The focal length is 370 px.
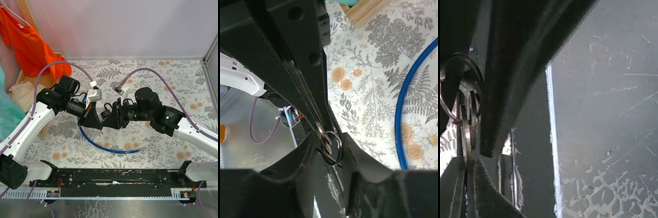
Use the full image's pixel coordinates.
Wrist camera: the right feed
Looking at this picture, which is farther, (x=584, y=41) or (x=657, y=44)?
(x=657, y=44)

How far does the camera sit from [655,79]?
2.060ft

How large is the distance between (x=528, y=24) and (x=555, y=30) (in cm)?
3.2

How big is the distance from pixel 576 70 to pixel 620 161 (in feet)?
0.466

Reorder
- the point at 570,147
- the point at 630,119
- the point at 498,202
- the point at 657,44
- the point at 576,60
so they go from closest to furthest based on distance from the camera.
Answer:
the point at 498,202
the point at 570,147
the point at 576,60
the point at 630,119
the point at 657,44

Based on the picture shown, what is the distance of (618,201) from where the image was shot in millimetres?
519

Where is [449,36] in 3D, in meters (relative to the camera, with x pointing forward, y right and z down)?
(0.106, -0.029, -0.022)

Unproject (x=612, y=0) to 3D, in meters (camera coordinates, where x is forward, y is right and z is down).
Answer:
(0.616, 0.097, -0.172)

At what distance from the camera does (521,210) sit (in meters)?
0.425

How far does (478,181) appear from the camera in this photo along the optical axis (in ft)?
0.365

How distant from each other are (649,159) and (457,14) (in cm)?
51.0

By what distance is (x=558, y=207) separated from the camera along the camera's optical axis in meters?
0.458

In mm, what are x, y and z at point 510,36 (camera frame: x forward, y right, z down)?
(91, -10, -18)

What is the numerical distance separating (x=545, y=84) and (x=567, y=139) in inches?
3.07

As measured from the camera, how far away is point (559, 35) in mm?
123

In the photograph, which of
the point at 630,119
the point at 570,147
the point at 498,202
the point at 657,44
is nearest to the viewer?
the point at 498,202

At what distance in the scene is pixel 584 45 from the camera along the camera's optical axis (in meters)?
0.554

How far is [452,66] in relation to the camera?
11.3cm

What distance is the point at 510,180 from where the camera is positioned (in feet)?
1.402

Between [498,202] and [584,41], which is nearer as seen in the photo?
[498,202]

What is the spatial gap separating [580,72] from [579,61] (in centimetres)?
1.7

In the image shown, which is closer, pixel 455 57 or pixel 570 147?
pixel 455 57
